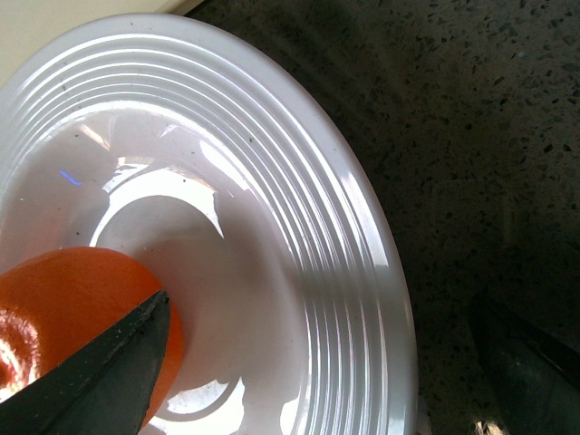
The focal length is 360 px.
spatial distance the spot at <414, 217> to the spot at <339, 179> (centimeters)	3.9
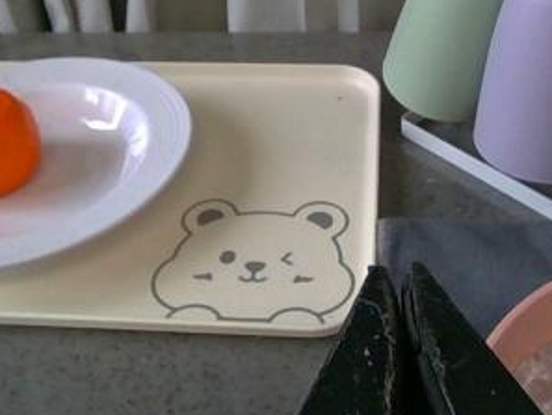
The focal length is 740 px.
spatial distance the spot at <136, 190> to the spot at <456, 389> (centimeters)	40.9
